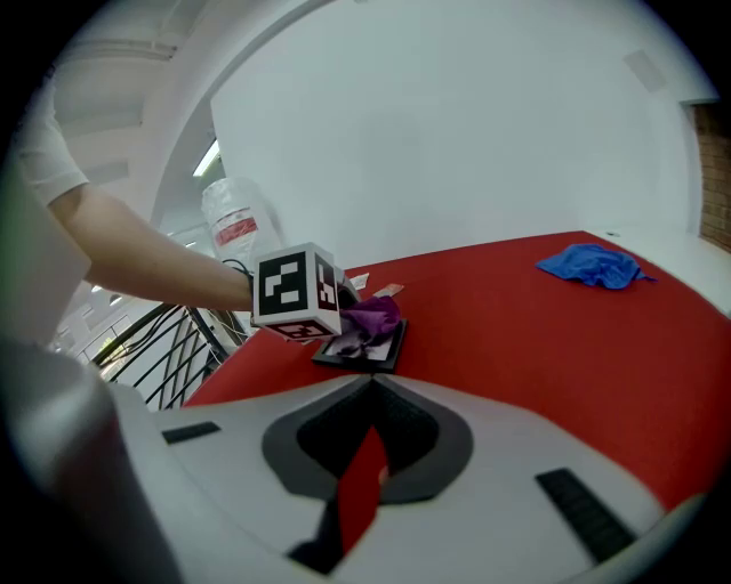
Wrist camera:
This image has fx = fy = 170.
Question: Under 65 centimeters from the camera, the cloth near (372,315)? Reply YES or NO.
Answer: YES

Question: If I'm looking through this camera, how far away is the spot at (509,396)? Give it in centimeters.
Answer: Approx. 14.7 centimeters

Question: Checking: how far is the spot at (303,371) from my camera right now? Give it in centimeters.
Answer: Approx. 28.9 centimeters

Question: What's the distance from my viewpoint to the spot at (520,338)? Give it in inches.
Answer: Approx. 8.1 inches

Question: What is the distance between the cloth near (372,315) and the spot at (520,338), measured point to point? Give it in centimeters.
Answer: Approx. 23.2 centimeters

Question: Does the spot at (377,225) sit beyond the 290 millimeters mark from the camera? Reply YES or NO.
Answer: YES

